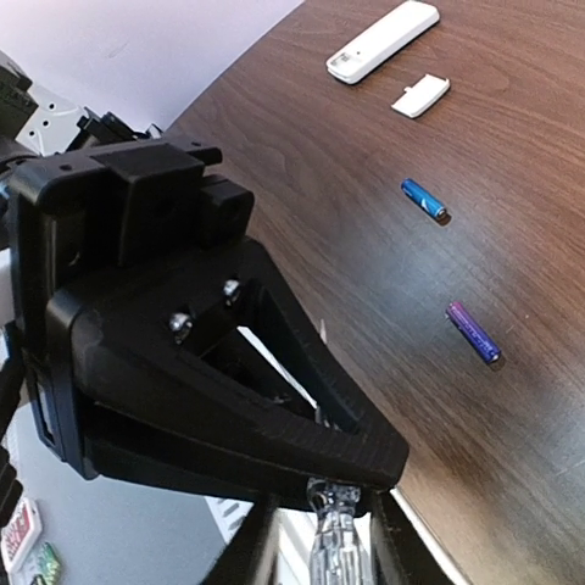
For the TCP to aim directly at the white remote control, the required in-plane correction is four centimetres to the right and sixteen centimetres up.
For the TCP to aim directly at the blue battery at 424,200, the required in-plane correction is seven centimetres to the right and three centimetres up.
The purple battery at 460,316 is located seventeen centimetres from the end effector's fingertips.
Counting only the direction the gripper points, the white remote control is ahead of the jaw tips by thirty-eight centimetres.
